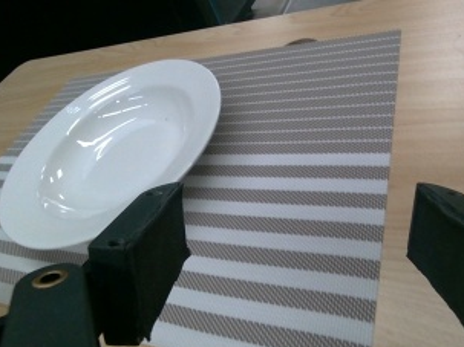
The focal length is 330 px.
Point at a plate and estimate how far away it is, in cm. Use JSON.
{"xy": [118, 145], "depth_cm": 33.0}
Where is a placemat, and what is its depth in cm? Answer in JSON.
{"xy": [270, 306], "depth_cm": 19.2}
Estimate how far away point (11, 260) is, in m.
0.29
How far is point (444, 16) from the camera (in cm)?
29.6
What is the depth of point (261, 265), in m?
0.21
